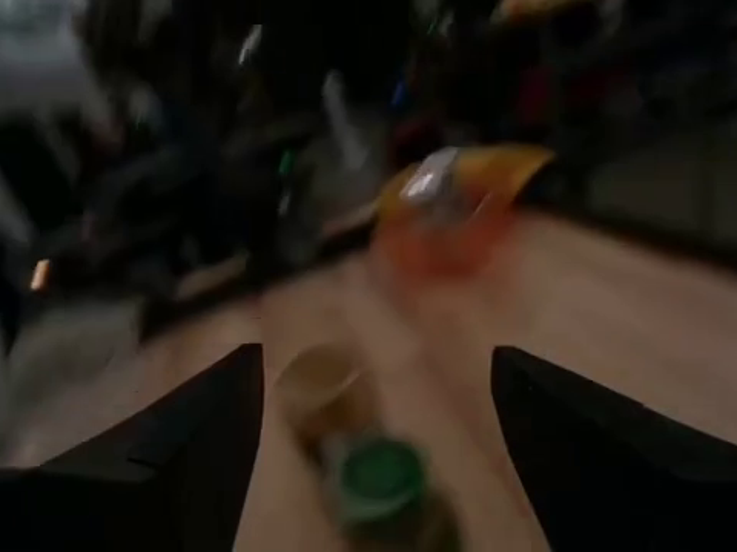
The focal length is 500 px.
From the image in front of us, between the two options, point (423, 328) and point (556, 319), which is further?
point (423, 328)

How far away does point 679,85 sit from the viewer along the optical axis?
3.341 m

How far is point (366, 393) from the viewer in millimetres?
284

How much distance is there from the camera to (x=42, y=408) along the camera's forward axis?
592mm

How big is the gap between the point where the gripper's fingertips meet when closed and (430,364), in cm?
35.0

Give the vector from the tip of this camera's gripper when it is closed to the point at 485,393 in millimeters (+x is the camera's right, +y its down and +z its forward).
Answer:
(87, 73, 286)

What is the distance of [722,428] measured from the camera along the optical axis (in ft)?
1.016

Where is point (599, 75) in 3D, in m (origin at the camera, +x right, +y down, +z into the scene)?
(1.368, -1.190, 3.039)

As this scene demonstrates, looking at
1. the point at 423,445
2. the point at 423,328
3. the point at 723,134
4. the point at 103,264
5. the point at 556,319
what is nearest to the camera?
the point at 423,445

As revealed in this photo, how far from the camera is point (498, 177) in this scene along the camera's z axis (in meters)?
0.711

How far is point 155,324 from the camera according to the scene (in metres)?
0.713

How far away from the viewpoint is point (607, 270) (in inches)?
19.80

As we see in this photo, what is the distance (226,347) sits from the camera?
597 mm

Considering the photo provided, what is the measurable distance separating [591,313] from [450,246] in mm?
177

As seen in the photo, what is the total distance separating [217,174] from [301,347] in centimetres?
28.0

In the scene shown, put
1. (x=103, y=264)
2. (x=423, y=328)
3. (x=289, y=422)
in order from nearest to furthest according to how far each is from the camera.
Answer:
1. (x=289, y=422)
2. (x=423, y=328)
3. (x=103, y=264)

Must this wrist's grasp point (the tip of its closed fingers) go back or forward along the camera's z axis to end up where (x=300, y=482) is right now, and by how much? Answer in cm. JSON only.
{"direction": "forward", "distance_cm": 25.6}

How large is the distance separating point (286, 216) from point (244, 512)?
0.487 metres

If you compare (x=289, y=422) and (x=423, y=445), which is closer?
(x=289, y=422)

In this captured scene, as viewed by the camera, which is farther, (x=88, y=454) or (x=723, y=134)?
(x=723, y=134)

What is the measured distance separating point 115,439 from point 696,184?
2.991 m

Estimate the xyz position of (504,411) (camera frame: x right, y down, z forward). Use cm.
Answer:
(2.7, 2.7, 10.1)

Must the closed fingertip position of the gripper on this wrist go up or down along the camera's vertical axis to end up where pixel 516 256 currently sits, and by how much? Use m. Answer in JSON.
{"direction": "up", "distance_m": 0.041}

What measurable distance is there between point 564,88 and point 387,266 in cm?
279.2

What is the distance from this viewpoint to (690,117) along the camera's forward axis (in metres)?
3.384

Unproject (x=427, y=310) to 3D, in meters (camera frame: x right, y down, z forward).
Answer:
(0.062, 0.037, 0.536)

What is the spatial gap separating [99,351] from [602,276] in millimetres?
614
